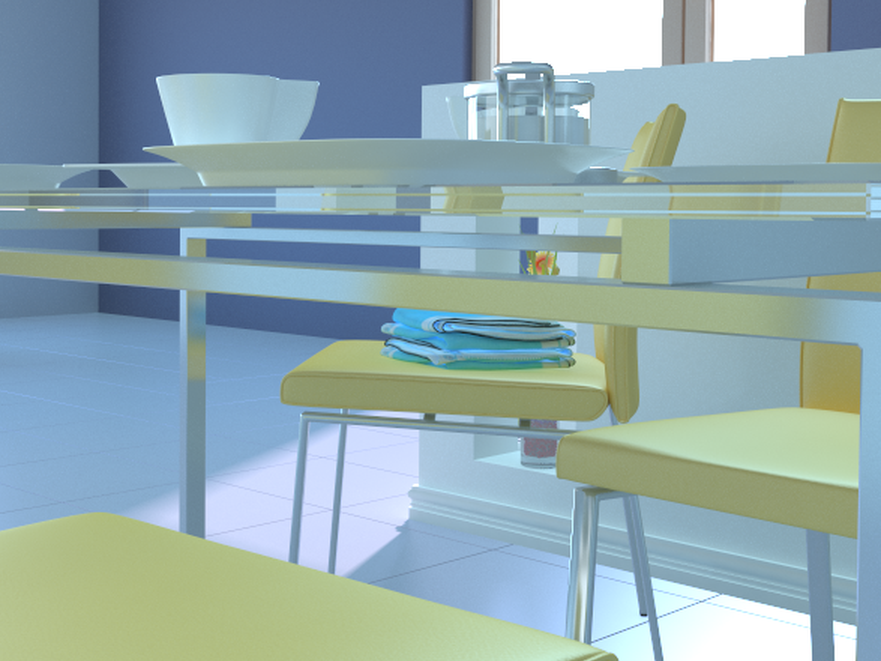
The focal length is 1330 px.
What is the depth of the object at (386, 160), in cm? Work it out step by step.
Endpoints: (157, 154), (624, 157)
Actual span ≈ 24.9 cm
Span in pixels = √((624 − 157)² + (157 − 154)²) = 467 px
Distance from the camera = focal length × actual span ÷ span in pixels = 1330 × 24.9 ÷ 467 = 70.9 cm
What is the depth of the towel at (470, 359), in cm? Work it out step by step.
Endpoints: (380, 353), (573, 363)
Actual span ≈ 25.4 cm
Span in pixels = √((573 − 380)² + (363 − 353)²) = 193 px
Distance from the camera = focal length × actual span ÷ span in pixels = 1330 × 25.4 ÷ 193 = 175.0 cm
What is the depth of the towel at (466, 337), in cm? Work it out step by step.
Endpoints: (383, 333), (574, 341)
Actual span ≈ 25.1 cm
Span in pixels = √((574 − 383)² + (341 − 333)²) = 191 px
Distance from the camera = focal length × actual span ÷ span in pixels = 1330 × 25.1 ÷ 191 = 174.8 cm
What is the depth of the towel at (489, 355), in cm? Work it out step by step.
Endpoints: (382, 351), (574, 361)
Actual span ≈ 25.2 cm
Span in pixels = √((574 − 382)² + (361 − 351)²) = 192 px
Distance from the camera = focal length × actual span ÷ span in pixels = 1330 × 25.2 ÷ 192 = 174.6 cm
